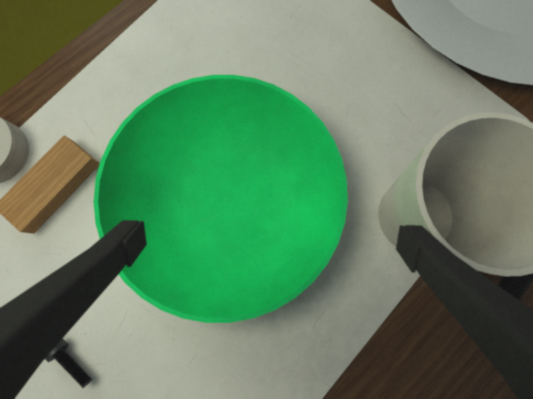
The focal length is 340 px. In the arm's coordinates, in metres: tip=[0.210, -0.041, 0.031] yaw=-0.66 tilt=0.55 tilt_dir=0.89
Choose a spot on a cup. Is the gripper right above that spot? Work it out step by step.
Cup: pixel (471, 193)
Where the gripper would land: (268, 247)
Offset right in the picture ≈ 0.137 m
Offset up in the picture ≈ 0.037 m
Picture right, in the arm's axes = (cos(yaw), sin(yaw)) = (cos(-0.66), sin(-0.66)) = (0.790, -0.613)
Picture up, in the arm's axes = (-sin(yaw), cos(yaw)) = (0.613, 0.790)
Move = offset right * picture right + offset up * picture up = 0.137 * (0.790, -0.613) + 0.037 * (0.613, 0.790) = (0.131, -0.055) m
Goal = tip + move = (0.210, -0.041) + (0.131, -0.055) = (0.341, -0.096) m
Distance to move = sqrt(0.131^2 + (-0.055)^2) = 0.142 m
Lined up (within 0.02 m)? 0.142 >= 0.02, so no
